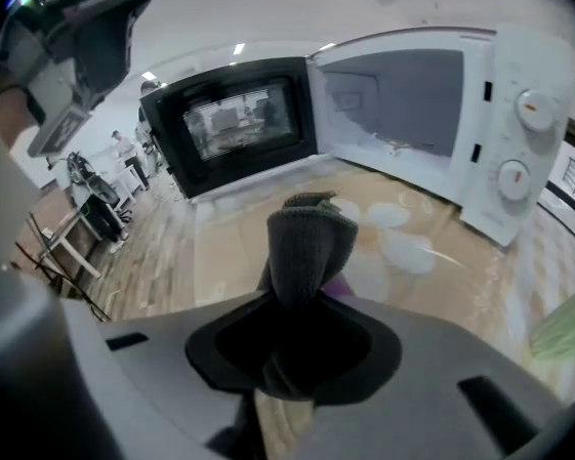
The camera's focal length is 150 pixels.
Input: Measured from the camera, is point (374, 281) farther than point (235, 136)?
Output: No
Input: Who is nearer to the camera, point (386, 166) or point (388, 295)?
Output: Point (388, 295)
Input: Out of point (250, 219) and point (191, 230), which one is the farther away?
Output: Point (191, 230)
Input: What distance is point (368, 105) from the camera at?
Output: 0.342 m
